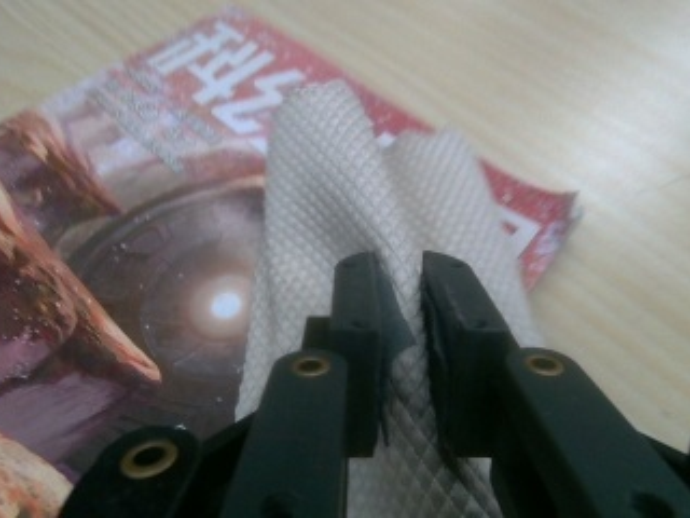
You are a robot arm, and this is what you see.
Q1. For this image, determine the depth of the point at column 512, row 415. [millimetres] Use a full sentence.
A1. The point at column 512, row 415 sits 64mm from the camera.

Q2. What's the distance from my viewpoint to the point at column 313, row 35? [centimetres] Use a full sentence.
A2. The depth of the point at column 313, row 35 is 22.2cm.

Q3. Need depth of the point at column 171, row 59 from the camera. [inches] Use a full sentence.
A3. Along the camera's viewing axis, the point at column 171, row 59 is 7.8in out.

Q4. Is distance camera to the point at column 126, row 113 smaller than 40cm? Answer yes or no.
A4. yes

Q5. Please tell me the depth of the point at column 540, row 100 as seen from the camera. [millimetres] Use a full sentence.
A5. The distance between the lens and the point at column 540, row 100 is 203mm.

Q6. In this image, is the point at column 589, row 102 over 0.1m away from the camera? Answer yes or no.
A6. yes

